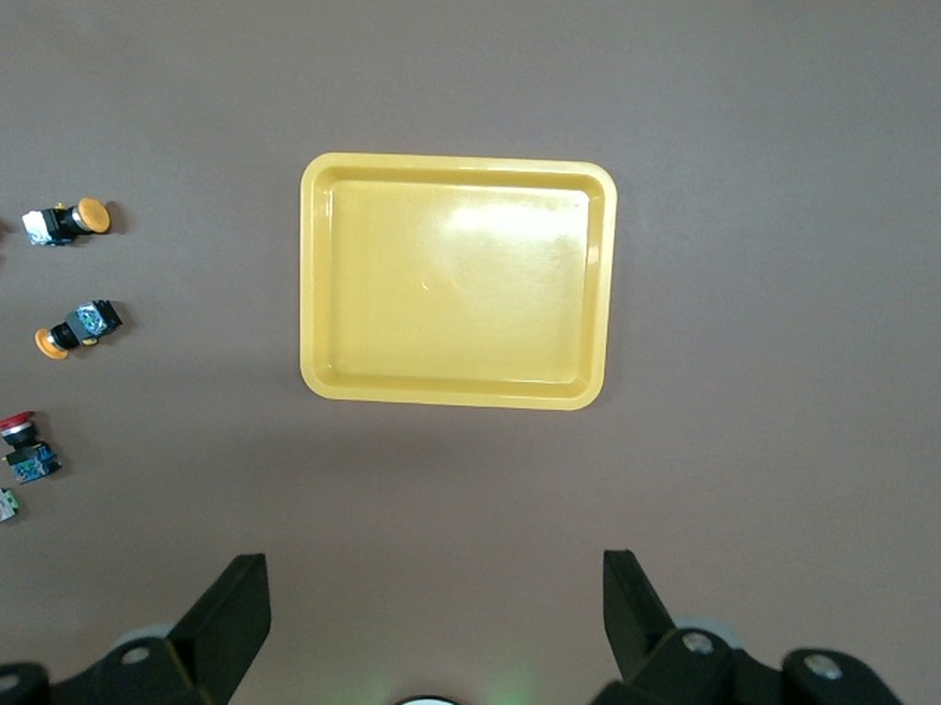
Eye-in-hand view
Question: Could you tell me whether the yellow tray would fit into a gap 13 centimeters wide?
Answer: No.

